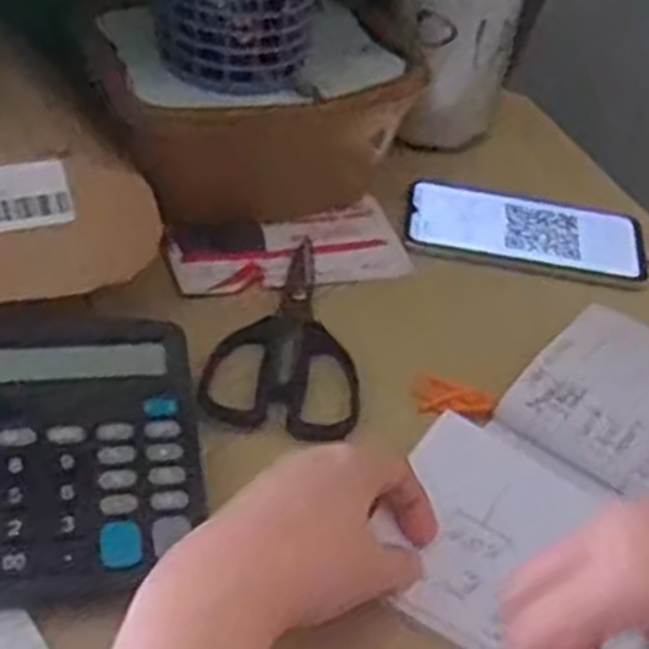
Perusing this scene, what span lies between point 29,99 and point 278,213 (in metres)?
0.164

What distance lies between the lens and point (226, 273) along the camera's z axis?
0.594 m

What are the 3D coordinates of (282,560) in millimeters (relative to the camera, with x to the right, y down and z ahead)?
(-15, 88, 362)

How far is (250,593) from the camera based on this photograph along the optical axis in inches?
13.75

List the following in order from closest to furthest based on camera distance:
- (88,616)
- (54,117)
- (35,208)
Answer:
(88,616), (35,208), (54,117)

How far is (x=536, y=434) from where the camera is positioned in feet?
1.681

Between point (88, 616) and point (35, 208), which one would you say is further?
point (35, 208)

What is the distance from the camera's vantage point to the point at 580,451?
50.3 centimetres

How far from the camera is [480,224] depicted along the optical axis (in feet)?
2.159

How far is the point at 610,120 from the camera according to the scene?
133.9 centimetres

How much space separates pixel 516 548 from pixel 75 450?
8.36 inches

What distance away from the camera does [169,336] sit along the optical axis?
0.506m

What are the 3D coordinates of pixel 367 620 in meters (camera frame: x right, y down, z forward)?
(0.020, 0.134, 0.432)

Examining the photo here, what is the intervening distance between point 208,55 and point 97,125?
0.242 ft

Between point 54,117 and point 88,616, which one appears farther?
point 54,117

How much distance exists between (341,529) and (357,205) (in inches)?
12.82

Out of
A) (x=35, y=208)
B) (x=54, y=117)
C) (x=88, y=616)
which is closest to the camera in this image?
(x=88, y=616)

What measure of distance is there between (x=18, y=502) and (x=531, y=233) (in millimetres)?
377

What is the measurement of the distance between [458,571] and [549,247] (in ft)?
0.891

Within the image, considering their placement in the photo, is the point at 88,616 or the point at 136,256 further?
the point at 136,256

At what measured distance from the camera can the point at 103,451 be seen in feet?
1.499

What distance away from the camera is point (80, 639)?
40.5 centimetres

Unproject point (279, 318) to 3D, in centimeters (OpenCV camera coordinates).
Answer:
(-2.4, -0.2, 56.4)
